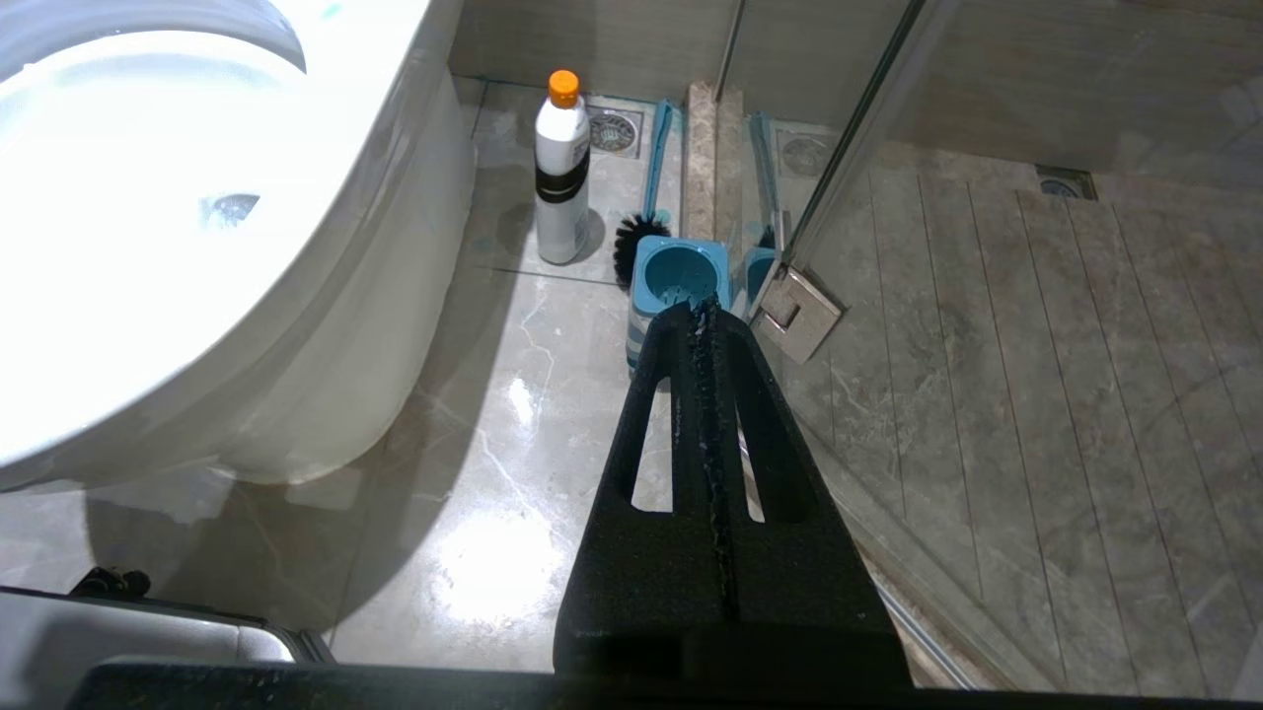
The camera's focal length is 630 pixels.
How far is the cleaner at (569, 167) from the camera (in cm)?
73.7
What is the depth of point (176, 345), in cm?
35.0
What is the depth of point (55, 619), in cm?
40.9
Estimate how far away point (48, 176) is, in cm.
51.7
